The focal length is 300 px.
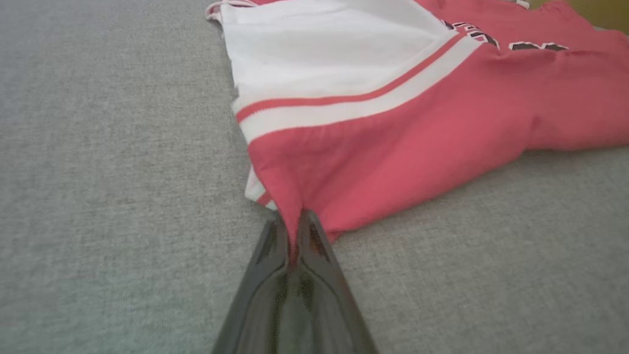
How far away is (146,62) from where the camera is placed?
0.482 feet

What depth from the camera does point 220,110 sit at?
0.432 feet

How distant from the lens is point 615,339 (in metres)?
0.102

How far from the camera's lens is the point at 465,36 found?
17.1cm

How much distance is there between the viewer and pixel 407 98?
13.6 cm

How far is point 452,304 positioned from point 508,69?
14.5cm

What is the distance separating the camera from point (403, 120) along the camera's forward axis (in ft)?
0.420

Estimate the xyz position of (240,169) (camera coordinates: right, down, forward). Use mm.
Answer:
(-29, -3, 112)

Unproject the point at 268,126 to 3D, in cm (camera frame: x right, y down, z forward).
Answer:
(-1.6, -1.7, 10.1)

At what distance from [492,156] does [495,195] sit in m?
0.017

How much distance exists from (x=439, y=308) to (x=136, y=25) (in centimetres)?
21.3

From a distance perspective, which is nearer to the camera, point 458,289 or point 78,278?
point 78,278

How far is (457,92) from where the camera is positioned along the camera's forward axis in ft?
0.489

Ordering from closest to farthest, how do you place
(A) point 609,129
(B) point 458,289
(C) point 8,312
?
1. (C) point 8,312
2. (B) point 458,289
3. (A) point 609,129

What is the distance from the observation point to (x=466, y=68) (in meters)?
0.159

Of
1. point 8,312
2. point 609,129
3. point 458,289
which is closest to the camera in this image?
point 8,312

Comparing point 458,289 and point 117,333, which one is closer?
point 117,333

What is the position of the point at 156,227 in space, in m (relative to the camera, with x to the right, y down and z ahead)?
(-0.051, 0.016, 0.091)

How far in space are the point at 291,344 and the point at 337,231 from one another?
0.130 feet

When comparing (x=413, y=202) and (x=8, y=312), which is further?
(x=413, y=202)

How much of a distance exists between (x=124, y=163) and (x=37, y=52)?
0.331 ft

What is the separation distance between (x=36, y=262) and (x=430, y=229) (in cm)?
13.0

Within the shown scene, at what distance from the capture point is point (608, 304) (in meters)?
0.109
